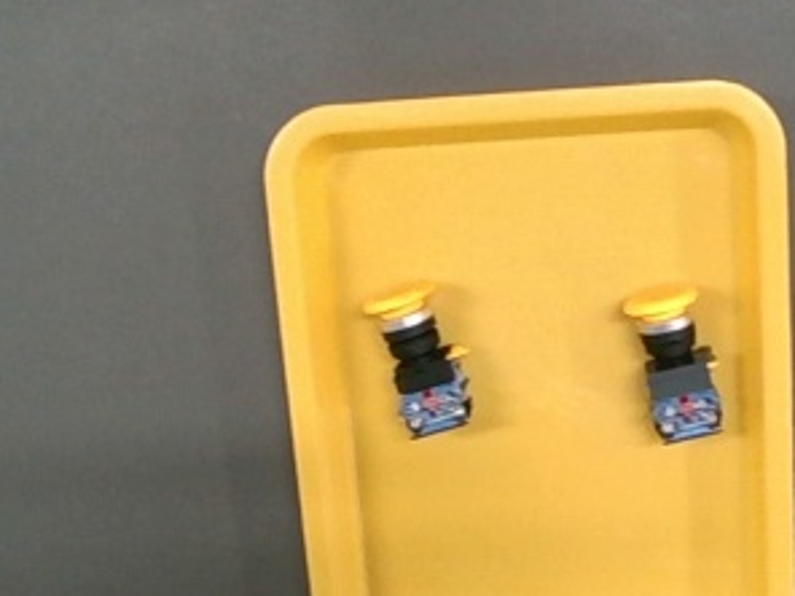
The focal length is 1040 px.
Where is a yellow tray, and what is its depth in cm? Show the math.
Location: (530, 554)
Opposite edges: (291, 409), (790, 384)
Size in the image = sqrt((790 - 291)**2 + (409 - 384)**2) = 500 px
True size ~ 26.6 cm
Distance from the camera = focal length * true size / size in the image = 1040 * 26.6 / 500 = 55.3 cm
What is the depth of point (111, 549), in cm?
61.6
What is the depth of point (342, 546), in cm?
58.8
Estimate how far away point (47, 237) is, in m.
0.583
